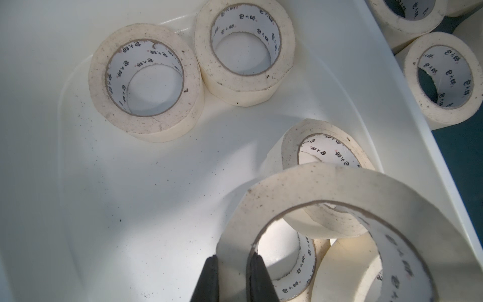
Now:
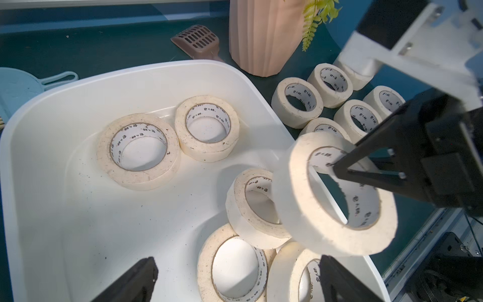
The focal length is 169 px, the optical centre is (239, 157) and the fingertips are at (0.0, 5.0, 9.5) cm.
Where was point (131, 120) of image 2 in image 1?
[131, 36]
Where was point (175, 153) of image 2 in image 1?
[195, 90]
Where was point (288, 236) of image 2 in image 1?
[360, 233]
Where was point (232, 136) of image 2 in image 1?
[282, 64]
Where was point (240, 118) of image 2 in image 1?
[296, 32]
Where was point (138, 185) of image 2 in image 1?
[148, 136]
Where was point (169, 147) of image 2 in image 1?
[186, 81]
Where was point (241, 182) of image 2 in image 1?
[293, 141]
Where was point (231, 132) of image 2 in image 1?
[281, 57]
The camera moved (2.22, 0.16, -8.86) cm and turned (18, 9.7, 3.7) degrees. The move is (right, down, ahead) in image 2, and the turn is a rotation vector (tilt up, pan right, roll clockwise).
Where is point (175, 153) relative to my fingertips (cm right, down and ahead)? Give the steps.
In image 1: (195, 90)
Lens distortion: small
Without the rotation = (195, 90) rotated by (-18, -9.7, -3.7) degrees = (164, 148)
Parallax in x = 164 − 175 = -11 px
Pixels from centre = 164 − 239 = -75 px
Depth = (focal length × move right − pixels from centre × move ahead) / parallax = (169 × 2.22 − (-75) × (-8.86)) / (-11) = (375.18 − 664.5) / (-11) = -289.32 / (-11) = 26.3 cm
Right of the camera = (x − centre x) × depth / focal length = (175 − 239) × 26.3 / 169 = -10.0 cm
Down from the camera = (y − centre y) × depth / focal length = (153 − 157) × 26.3 / 169 = -0.6 cm
Offset = (right, down, depth) − fingertips = (-10.0, -0.6, 26.3) − (0.0, 5.0, 9.5) = (-10.0, -5.6, 16.8) cm
Between the fingers? no
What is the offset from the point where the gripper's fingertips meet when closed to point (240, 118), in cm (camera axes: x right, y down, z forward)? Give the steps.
In image 1: (296, 32)
Lens distortion: small, but non-square pixels can throw off triangulation
Estimated depth ≈ 33.5 cm
Right of the camera ≈ 0.2 cm
Down from the camera ≈ -7.2 cm
Offset = (right, down, depth) − fingertips = (0.2, -7.2, 33.5) − (0.0, 5.0, 9.5) = (0.2, -12.2, 24.0) cm
Between the fingers? no
